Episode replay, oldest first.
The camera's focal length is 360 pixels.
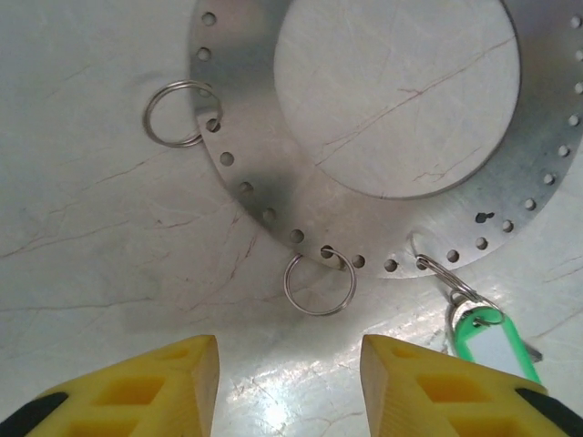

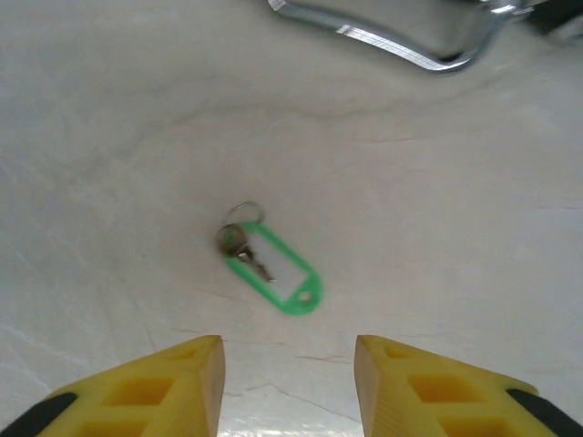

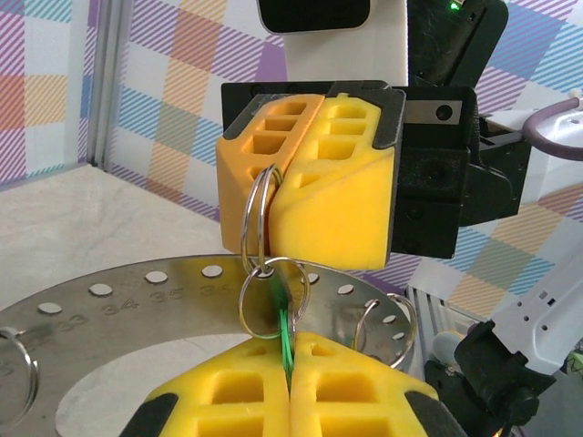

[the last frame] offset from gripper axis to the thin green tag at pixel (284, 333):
Left 0 cm, then up 1 cm.
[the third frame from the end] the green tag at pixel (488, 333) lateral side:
Right.
